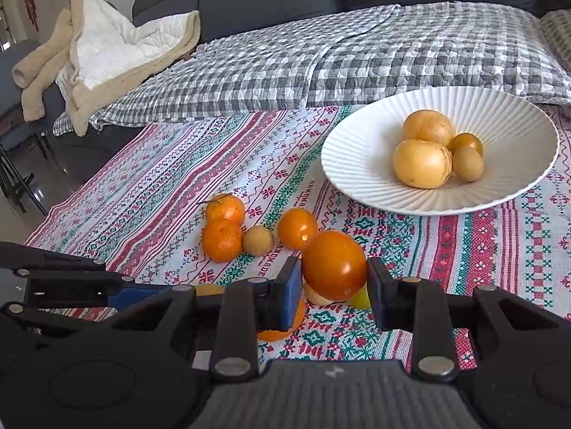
Input: If the white ribbed plate at column 517, row 135 were slid sideways to the nearer side edge of the photo, which edge would it reach, right or left?
A. right B. left
Output: A. right
Input: Want the white ribbed plate at column 517, row 135 farther from the image centre? Push it from which side, left or right?
A. left B. right
Output: A. left
Input: Would pulling the patterned cloth at column 569, row 246 to the right bring it closer to the centre of the photo?
A. no B. yes
Output: A. no
Input: Say the patterned cloth at column 569, row 246 is blown leftward. Does it drift toward the edge or the middle of the image?
A. the edge B. the middle
Output: B. the middle
